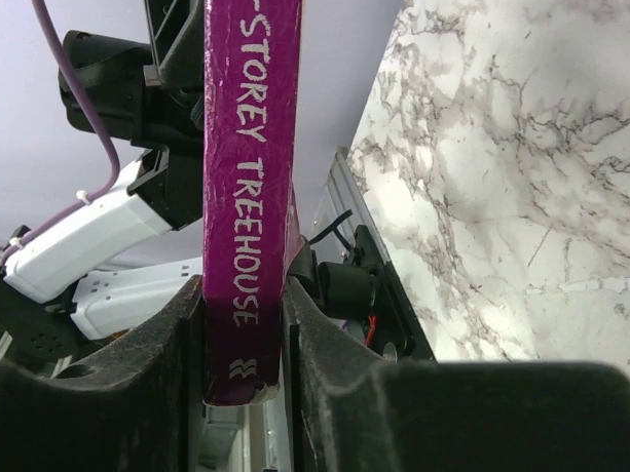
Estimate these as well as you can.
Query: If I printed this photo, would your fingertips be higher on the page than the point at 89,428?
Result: yes
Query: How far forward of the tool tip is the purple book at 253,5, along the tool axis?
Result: 2.0 centimeters
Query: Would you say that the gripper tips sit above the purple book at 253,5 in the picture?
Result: no
